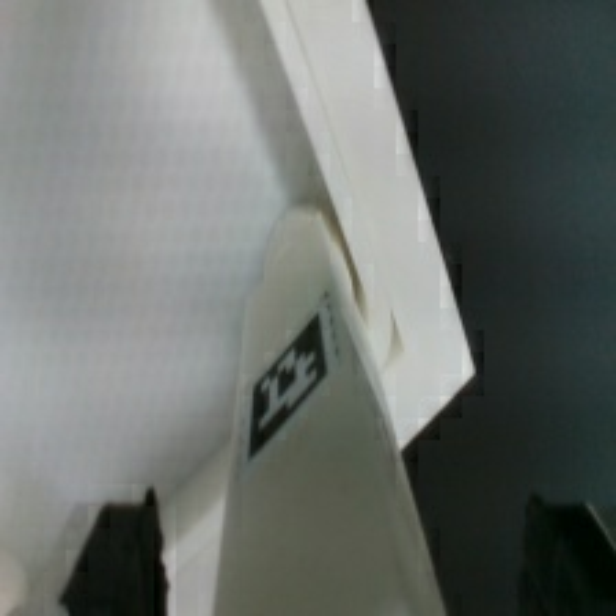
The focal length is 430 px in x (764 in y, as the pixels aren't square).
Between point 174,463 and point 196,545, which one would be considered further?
point 174,463

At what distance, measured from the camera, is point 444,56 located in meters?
0.168

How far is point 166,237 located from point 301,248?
60mm

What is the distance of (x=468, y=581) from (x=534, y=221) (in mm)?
105

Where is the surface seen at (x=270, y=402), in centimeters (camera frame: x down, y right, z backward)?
(1.3, -1.0, -10.2)

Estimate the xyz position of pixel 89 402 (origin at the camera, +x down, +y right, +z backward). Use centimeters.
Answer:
(2.4, -9.4, -18.4)

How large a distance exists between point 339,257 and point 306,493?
88 millimetres

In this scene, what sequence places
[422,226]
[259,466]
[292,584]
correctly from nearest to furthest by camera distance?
[292,584]
[259,466]
[422,226]

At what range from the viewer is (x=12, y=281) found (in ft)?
0.565

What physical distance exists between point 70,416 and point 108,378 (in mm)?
20

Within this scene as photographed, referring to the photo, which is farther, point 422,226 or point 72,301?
point 72,301

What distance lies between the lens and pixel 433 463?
0.204 m

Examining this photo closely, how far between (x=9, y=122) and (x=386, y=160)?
13.9cm

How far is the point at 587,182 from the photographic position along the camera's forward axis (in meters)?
0.182

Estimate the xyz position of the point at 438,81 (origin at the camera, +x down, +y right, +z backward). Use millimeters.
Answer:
(-49, 49, -170)

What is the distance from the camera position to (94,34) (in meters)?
0.158

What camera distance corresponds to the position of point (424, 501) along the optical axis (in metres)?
0.207

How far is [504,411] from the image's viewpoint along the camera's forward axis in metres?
0.201

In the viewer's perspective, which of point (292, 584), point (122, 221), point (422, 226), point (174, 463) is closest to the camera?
point (292, 584)

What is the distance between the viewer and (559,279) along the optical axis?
0.190 meters

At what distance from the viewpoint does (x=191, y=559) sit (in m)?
0.172

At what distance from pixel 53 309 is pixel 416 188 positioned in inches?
5.68
